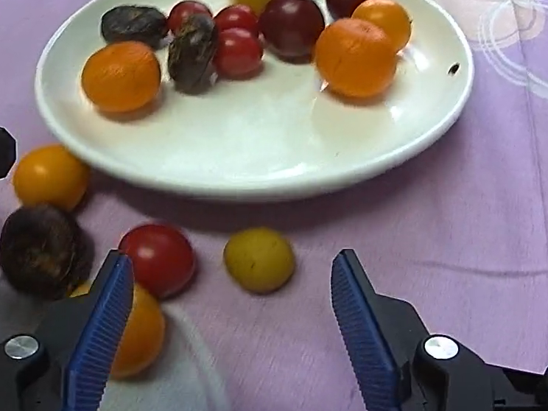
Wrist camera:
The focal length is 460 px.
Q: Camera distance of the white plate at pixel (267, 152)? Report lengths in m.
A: About 0.224m.
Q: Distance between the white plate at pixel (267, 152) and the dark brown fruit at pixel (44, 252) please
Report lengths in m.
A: Best guess: 0.115m.
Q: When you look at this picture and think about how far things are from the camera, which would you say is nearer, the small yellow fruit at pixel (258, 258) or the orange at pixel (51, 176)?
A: I'd say the small yellow fruit.
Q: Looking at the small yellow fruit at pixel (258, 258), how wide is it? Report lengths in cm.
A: 2.7cm or so.
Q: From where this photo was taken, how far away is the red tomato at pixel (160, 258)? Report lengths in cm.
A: About 16.6cm.
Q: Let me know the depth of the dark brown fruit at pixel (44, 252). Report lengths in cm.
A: Approximately 17.2cm.
